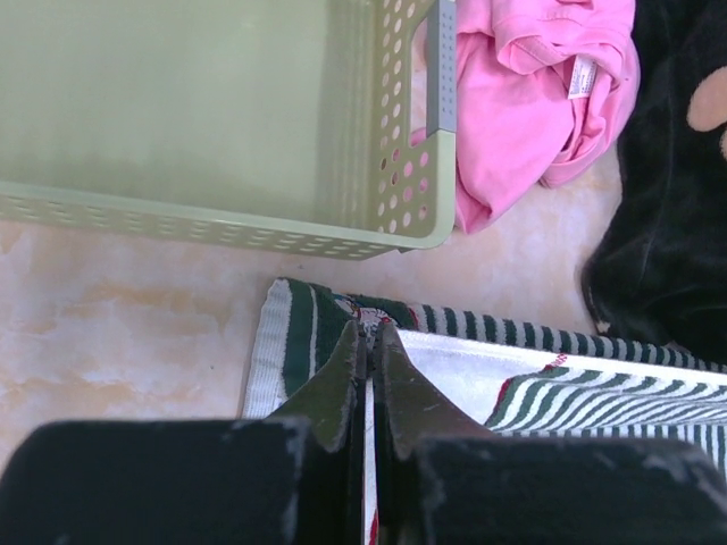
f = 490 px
The spot at pixel (400, 45) is at a depth of 30 centimeters.
The range from the camera to the spot at pixel (276, 252) is 30 centimeters.
The spot at pixel (225, 24) is at a depth of 30 centimeters.
The 3D distance between the spot at pixel (68, 98) and the spot at pixel (225, 24) comes to 10 centimeters.
Behind the spot at pixel (324, 158), at a greater camera distance, sits the spot at pixel (723, 360), by 7 centimeters.
Depth comparison of the spot at pixel (662, 103) and the spot at pixel (68, 98): the farther is the spot at pixel (662, 103).
